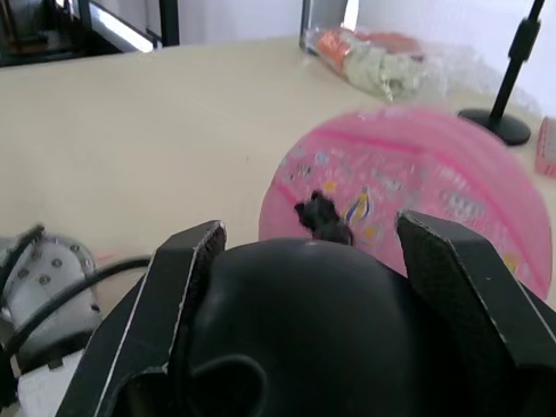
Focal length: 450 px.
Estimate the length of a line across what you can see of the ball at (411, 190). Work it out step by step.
Real size ~ 16.0 cm
Edge pixels: (283, 158), (549, 225)
Size in pixels = sqrt((549 - 283)**2 + (225 - 158)**2) = 274 px
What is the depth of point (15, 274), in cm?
24.6
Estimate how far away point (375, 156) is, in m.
0.23
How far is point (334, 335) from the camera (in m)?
0.06
